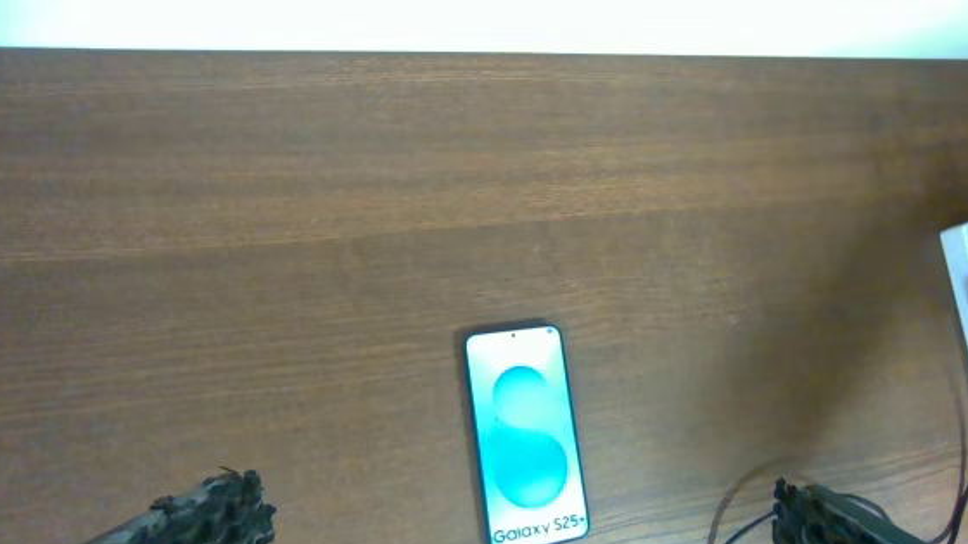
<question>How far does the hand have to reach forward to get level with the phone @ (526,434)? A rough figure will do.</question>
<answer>The forward offset of the phone @ (526,434) from the gripper's fingertips along the gripper's axis is 26 cm.</answer>
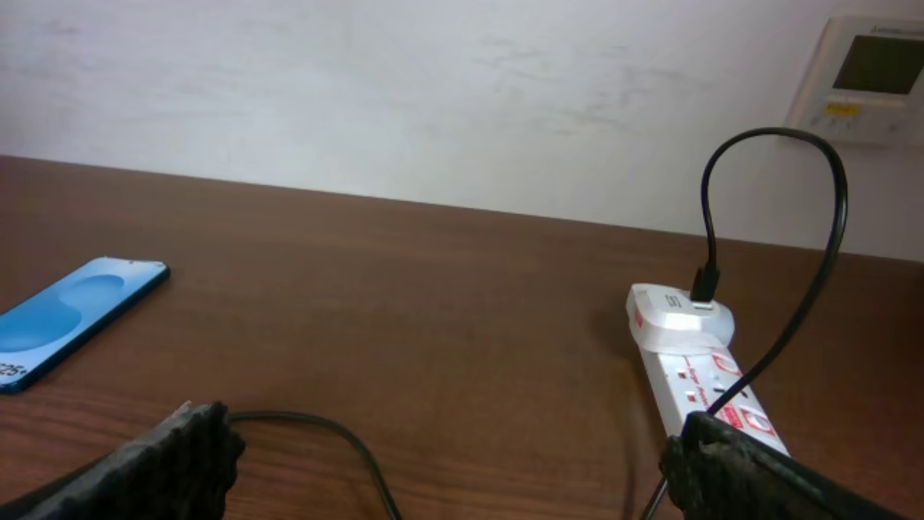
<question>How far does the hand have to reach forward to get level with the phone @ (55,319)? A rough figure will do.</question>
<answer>The forward offset of the phone @ (55,319) from the gripper's fingertips along the gripper's axis is 23 cm.</answer>
